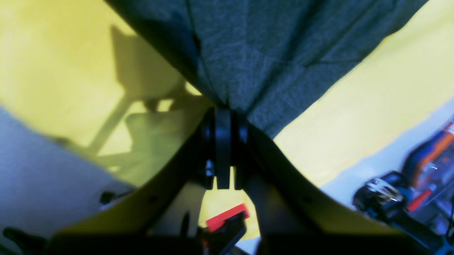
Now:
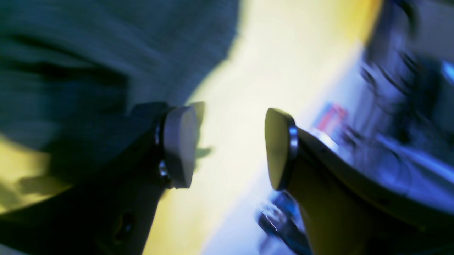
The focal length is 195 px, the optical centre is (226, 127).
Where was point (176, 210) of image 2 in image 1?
[312, 140]
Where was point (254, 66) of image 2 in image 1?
out of view
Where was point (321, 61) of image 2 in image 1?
out of view
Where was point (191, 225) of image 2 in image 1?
[310, 165]
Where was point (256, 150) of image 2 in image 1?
[408, 109]
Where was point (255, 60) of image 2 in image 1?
out of view
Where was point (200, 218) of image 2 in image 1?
[320, 161]
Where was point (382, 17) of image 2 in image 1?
out of view
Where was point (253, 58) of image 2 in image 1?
out of view
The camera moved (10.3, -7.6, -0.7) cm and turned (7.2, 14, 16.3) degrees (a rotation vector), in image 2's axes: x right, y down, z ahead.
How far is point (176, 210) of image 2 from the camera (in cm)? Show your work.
Match in image 1: (312, 140)
Lens distortion: small
Without the rotation = (312, 140) rotated by (-7.2, -14, -16.3) degrees = (264, 146)
Shift in x = 264 - 176 = 88 px
Pixels from centre = 264 - 226 = 38 px
Depth = (focal length × move right - pixels from centre × move ahead) / shift = (195 × 10.3 - 38 × (-0.7)) / 88 = (2008.5 - (-26.6)) / 88 = 2035.1 / 88 = 23.1 cm
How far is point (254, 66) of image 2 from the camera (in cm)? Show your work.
Match in image 1: out of view, so can't triangulate
Estimated depth ≈ 22.2 cm
